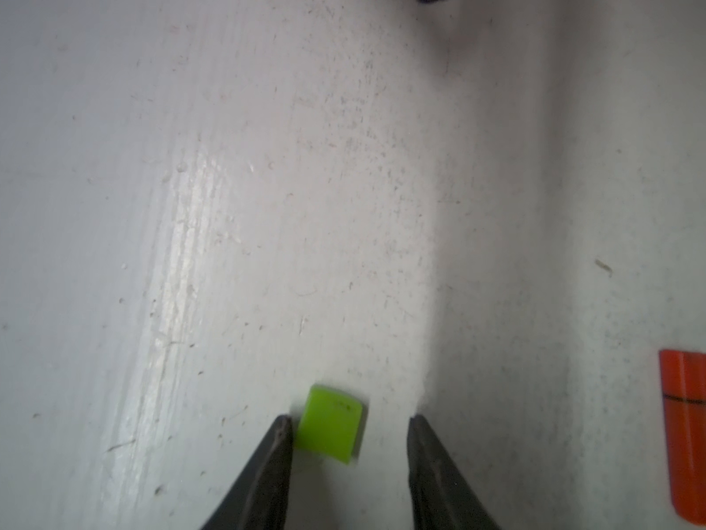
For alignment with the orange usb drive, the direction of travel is right.
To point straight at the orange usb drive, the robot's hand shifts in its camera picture down.
